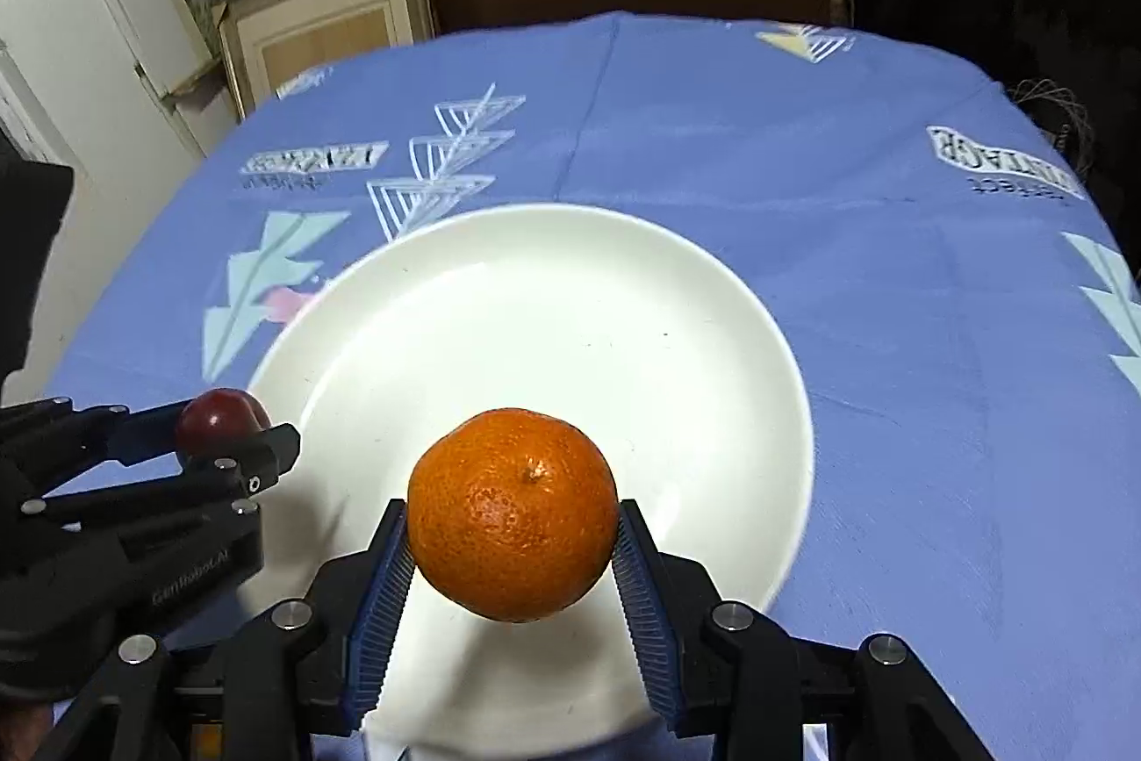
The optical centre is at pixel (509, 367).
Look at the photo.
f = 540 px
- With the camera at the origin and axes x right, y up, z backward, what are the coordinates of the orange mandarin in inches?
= 0.0, -1.0, -3.9
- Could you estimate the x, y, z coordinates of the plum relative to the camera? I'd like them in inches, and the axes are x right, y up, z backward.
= -4.1, -0.6, -6.7
